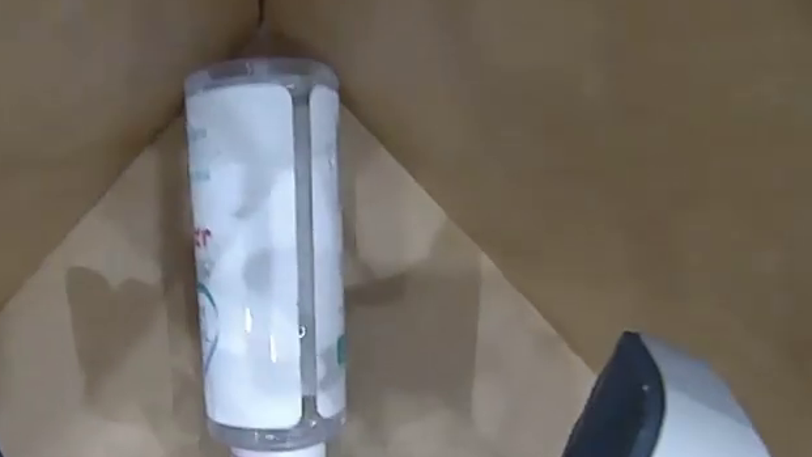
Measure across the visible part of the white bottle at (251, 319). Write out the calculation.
Physical span ≈ 3.7 cm
Edges: (200, 321), (342, 317)
Span in the image = √((342 - 200)² + (321 - 317)²) = 142 px
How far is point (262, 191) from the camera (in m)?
0.152
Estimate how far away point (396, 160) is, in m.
0.191
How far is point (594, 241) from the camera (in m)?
0.143
